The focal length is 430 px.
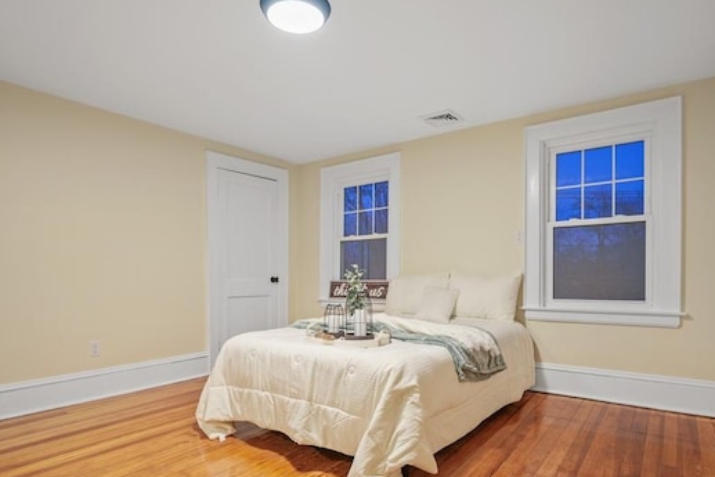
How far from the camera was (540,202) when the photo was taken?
3.68 m

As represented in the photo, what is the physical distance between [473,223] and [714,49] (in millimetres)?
2077

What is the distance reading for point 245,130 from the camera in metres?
4.33

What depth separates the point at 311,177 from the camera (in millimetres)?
5465

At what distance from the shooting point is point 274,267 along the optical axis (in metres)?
5.21

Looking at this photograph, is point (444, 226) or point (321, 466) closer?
point (321, 466)

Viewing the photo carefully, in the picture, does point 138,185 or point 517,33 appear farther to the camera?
point 138,185

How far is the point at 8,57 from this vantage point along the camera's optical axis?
293cm

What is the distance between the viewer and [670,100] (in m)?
3.15

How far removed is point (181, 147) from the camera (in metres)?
4.37

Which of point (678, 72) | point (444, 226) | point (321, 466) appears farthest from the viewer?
point (444, 226)

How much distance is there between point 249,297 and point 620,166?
12.7 feet

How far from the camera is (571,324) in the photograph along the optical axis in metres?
3.45

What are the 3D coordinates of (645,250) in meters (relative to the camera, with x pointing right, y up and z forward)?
(2.23, -0.10, 3.24)

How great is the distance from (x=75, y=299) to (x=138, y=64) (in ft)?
6.29

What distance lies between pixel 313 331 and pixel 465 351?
3.17 ft

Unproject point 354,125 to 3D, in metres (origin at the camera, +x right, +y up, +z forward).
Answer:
(-0.02, 1.07, 4.13)

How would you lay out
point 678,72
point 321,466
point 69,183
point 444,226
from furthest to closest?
point 444,226 > point 69,183 > point 678,72 > point 321,466

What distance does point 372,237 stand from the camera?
488cm

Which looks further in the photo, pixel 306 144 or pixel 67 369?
pixel 306 144

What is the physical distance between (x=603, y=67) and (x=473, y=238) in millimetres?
1722

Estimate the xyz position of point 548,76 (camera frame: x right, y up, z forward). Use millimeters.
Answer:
(1363, 1149, 3067)

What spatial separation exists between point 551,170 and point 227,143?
3267mm
